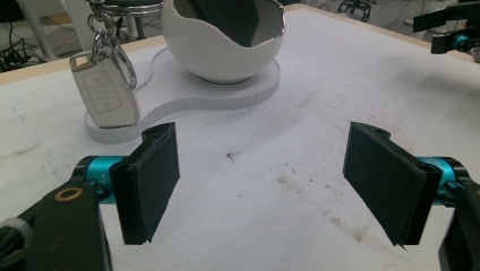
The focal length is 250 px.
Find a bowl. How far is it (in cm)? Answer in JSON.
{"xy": [236, 24], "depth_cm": 26.9}
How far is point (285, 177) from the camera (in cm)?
21.1
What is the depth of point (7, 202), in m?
0.17
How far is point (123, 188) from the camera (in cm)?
7.0
